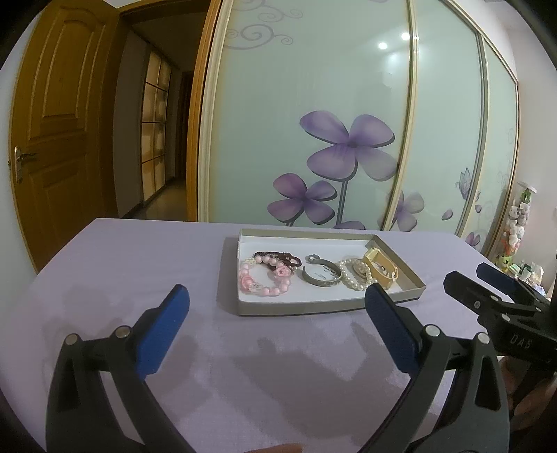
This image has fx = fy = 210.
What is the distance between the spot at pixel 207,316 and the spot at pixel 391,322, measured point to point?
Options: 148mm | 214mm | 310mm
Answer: 214mm
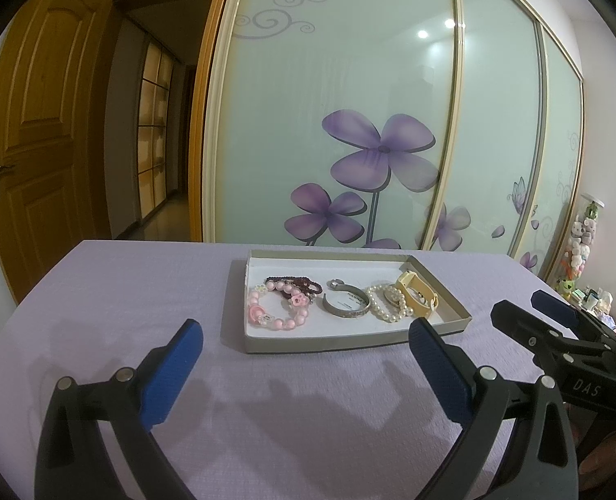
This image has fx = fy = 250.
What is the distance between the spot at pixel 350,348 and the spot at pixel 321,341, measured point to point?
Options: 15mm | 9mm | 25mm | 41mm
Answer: 41mm
